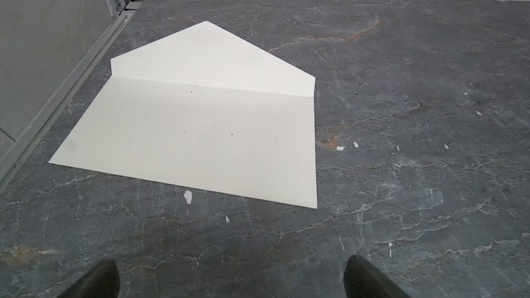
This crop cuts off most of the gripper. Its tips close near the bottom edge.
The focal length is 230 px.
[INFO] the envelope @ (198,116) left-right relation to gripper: Left.
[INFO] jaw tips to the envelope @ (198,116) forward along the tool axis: 5.7 in.
